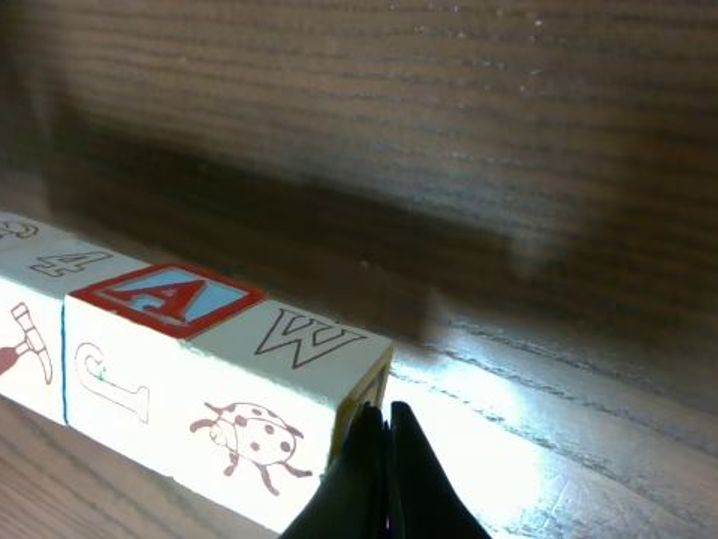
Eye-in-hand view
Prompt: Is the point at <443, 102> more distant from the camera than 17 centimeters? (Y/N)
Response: N

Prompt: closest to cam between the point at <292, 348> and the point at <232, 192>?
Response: point at <292, 348>

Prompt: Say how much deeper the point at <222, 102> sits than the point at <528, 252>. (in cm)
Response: 2.8

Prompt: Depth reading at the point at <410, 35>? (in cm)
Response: 11.5

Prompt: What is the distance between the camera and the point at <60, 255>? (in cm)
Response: 12.4

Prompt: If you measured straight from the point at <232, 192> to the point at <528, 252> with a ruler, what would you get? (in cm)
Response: 8.5

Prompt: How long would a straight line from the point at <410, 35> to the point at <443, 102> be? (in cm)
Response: 1.8

